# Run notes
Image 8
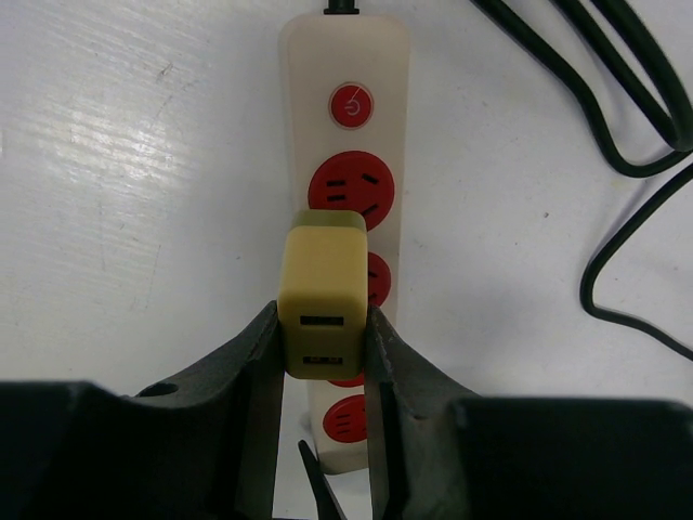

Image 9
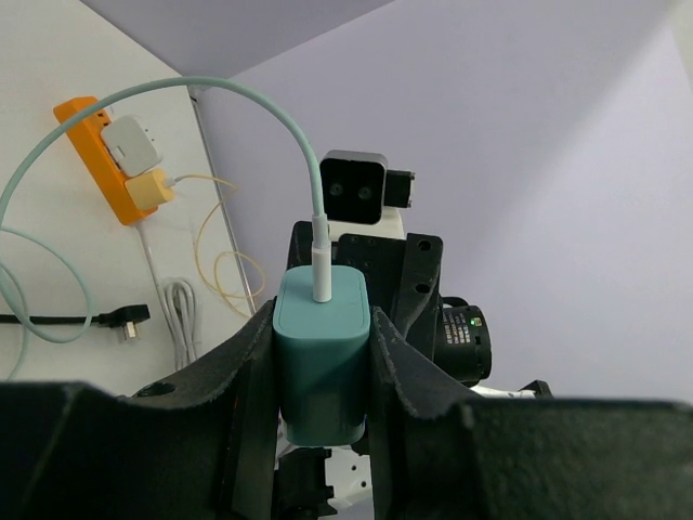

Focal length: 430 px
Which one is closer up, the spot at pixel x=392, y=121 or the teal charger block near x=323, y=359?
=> It looks like the teal charger block near x=323, y=359 is nearer.
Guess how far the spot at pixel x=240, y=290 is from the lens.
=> That's 0.797 m.
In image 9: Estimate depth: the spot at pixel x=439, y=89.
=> About 0.805 m from the camera.
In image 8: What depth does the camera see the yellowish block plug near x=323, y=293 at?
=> It's roughly 0.128 m from the lens.
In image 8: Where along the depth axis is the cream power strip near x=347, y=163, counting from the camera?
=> I'd estimate 0.168 m.
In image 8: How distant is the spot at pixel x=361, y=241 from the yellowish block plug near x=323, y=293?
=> About 0.028 m.
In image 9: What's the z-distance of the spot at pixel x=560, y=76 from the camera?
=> Maybe 0.757 m.
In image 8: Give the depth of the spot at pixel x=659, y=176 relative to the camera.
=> 0.243 m.
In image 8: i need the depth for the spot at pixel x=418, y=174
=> I'd estimate 0.212 m.
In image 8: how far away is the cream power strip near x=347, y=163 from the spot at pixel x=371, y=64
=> ~0.037 m
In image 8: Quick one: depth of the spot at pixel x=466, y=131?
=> 0.207 m or so.
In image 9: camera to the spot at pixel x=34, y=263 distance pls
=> Somewhere near 0.412 m.
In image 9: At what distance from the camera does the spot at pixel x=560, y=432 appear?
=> Around 0.034 m.
